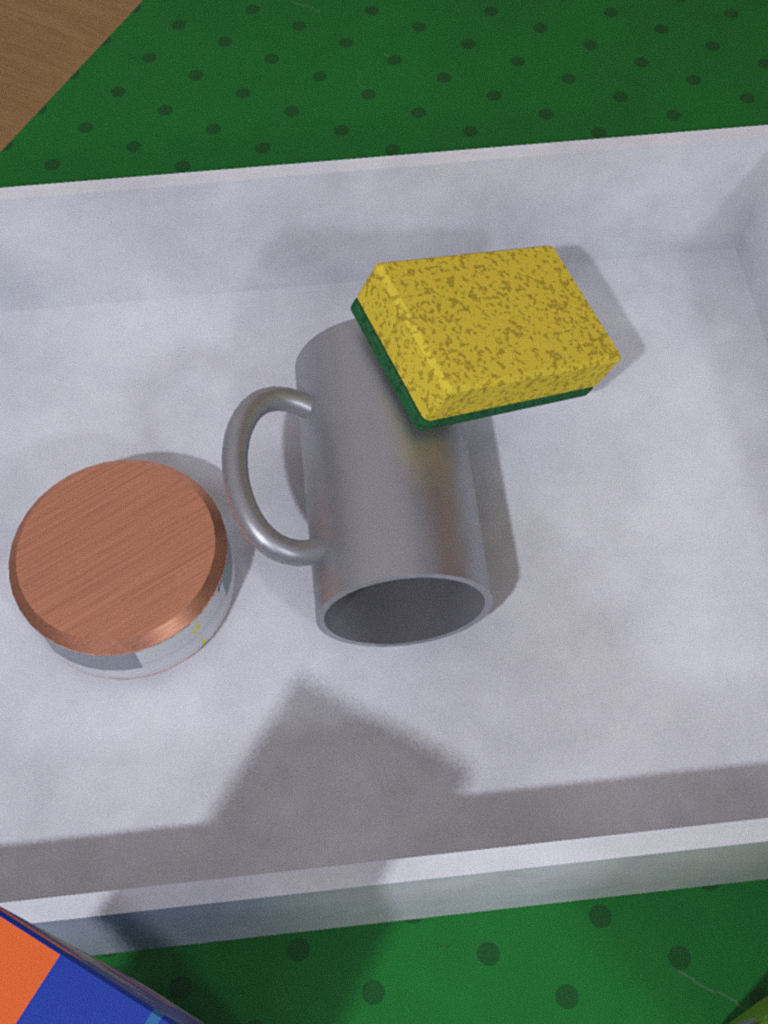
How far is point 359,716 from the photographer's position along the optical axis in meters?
0.440

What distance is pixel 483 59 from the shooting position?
62.1cm

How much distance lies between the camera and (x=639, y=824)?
1.378ft

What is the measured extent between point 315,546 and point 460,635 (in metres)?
0.079

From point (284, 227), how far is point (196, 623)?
188 millimetres

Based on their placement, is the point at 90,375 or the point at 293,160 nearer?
the point at 90,375

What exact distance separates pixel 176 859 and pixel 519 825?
128 millimetres

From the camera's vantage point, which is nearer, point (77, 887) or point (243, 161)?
point (77, 887)

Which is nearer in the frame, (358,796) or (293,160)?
(358,796)

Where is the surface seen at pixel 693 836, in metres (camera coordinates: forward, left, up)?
(0.347, -0.095, -0.100)

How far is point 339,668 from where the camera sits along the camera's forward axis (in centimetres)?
45.0

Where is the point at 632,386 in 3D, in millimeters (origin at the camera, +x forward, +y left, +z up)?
(514, -113, 57)

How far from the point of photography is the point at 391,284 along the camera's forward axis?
418 mm

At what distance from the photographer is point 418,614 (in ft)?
1.498

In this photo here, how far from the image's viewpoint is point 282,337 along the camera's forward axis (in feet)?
1.732

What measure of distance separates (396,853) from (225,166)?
14.15 inches

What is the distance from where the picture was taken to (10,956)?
217 mm
